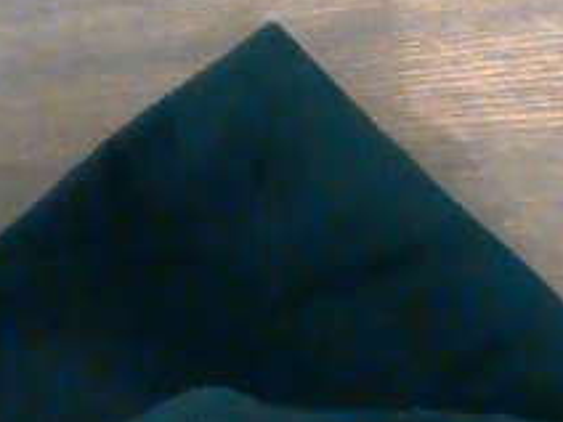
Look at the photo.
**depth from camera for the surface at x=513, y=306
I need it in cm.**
The camera is 25.1 cm from the surface at x=513, y=306.

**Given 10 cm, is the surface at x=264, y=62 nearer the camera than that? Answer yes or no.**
no

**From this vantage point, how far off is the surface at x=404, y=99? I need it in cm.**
I'd say 28.2 cm.

